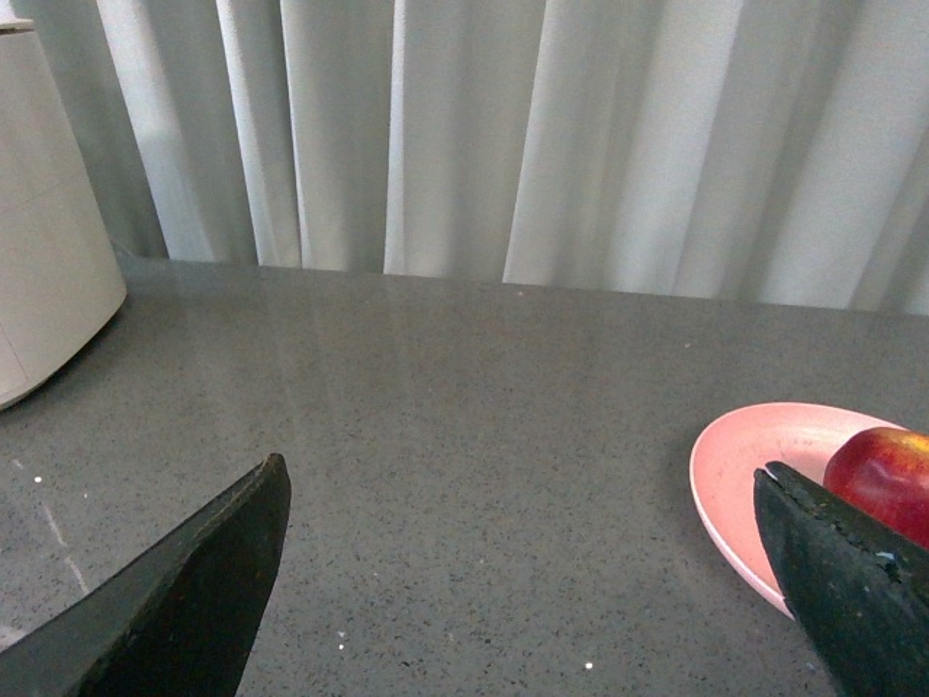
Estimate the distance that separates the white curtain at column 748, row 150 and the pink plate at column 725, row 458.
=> About 36.1 centimeters.
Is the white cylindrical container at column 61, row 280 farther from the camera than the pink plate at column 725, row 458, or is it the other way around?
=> The white cylindrical container.
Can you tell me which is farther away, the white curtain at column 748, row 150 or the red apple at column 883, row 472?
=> The white curtain.
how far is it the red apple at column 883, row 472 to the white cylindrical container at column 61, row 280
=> About 67.3 centimeters.
